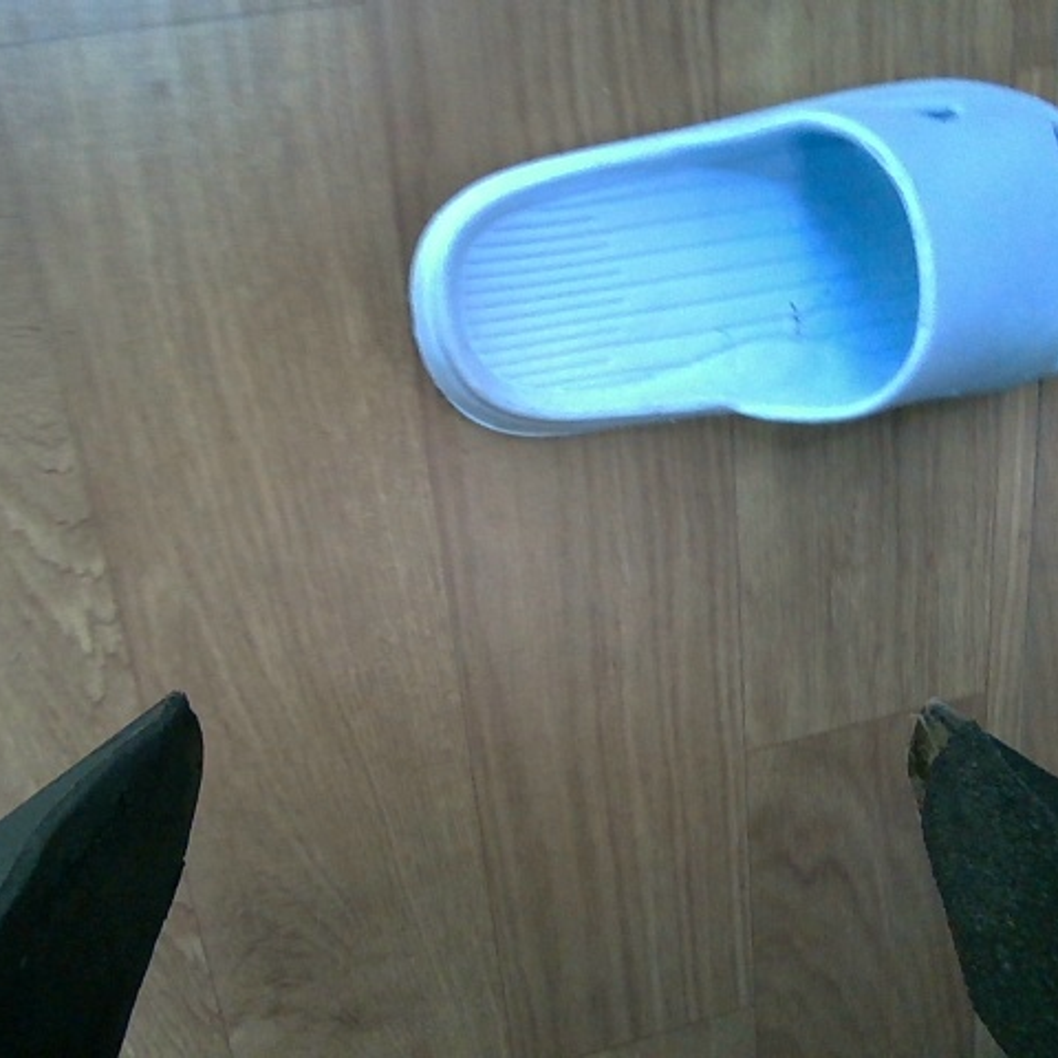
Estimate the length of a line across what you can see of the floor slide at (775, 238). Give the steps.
Actual span ≈ 9.1 cm
Edge pixels: (751, 114), (811, 421)
Apparent span = sqrt((811 - 751)^2 + (421 - 114)^2) = 313 px
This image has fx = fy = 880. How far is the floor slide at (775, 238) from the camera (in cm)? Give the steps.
Distance from the camera = focal length * actual span / apparent span = 880 * 9.1 / 313 = 25.6 cm
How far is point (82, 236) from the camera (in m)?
0.258
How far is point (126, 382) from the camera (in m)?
0.270
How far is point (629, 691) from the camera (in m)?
0.325
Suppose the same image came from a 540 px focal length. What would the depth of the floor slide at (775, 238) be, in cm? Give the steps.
Distance from the camera = focal length * actual span / apparent span = 540 * 9.1 / 313 = 15.7 cm
